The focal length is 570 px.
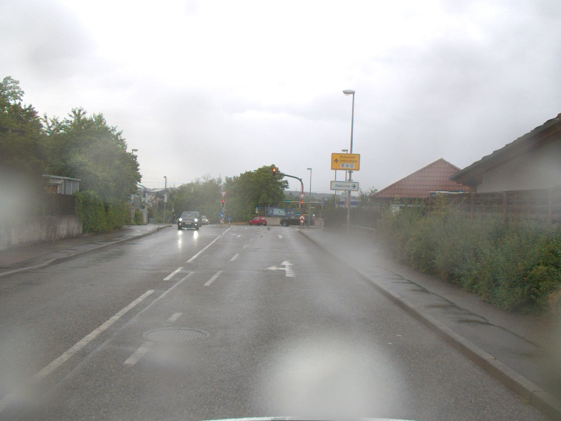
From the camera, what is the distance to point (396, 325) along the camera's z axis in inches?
297

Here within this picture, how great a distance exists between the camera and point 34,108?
58.2 meters

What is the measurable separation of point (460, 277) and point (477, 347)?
18.8 feet

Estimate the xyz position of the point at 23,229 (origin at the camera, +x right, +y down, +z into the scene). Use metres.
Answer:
(-8.39, 0.58, 18.57)

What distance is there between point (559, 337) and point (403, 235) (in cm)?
969

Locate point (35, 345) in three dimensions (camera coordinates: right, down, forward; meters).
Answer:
(-2.71, 1.42, 6.30)

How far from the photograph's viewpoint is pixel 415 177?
38.1m

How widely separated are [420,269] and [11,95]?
41411mm

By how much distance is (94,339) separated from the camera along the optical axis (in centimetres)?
659

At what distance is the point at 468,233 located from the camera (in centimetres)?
1173

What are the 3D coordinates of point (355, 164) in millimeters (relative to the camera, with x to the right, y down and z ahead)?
(4175, -2435, 31653)

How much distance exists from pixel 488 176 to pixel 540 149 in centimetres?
148

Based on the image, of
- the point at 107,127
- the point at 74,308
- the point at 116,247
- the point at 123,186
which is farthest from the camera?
the point at 107,127

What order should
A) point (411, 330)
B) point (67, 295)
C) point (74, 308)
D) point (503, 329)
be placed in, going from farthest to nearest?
point (67, 295) > point (74, 308) > point (411, 330) > point (503, 329)

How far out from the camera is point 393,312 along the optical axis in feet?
27.9

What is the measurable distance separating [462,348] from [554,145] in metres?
10.5

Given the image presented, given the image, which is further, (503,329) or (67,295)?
(67,295)

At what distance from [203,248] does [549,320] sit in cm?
1627

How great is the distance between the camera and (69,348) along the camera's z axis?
6.20m

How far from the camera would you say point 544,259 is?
26.2 ft

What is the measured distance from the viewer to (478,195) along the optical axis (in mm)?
13686

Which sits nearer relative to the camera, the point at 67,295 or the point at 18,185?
the point at 67,295

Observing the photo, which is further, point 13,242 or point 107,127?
point 107,127
